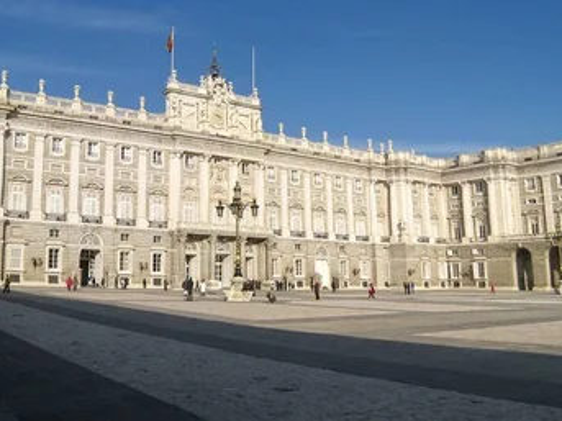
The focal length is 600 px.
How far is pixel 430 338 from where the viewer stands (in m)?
13.5

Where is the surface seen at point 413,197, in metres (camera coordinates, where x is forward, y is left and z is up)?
(78.54, -17.49, 1.74)

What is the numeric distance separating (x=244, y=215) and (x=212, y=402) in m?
57.9

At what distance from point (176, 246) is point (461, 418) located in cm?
5438

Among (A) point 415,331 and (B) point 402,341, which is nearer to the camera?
(B) point 402,341

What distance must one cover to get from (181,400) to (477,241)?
244 ft

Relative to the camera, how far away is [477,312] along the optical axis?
77.0 feet

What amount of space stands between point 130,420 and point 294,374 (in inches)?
130

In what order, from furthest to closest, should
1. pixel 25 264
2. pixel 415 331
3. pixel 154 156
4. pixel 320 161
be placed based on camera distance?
1. pixel 320 161
2. pixel 154 156
3. pixel 25 264
4. pixel 415 331

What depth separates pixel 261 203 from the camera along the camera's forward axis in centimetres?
6675

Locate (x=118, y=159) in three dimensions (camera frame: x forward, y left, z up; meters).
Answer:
(58.58, 15.94, 5.00)

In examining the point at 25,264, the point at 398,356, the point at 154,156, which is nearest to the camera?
the point at 398,356

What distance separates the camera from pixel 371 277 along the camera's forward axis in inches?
2947

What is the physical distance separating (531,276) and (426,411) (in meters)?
71.0

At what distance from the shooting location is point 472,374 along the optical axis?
869cm

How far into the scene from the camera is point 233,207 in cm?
3328

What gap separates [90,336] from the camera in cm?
1367

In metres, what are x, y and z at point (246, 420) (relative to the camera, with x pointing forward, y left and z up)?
(6.09, 0.35, -2.14)

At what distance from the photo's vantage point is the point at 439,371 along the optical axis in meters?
8.97

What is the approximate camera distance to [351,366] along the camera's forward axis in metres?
9.58

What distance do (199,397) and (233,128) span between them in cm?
5969

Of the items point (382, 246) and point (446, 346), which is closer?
point (446, 346)

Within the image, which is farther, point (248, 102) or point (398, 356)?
point (248, 102)
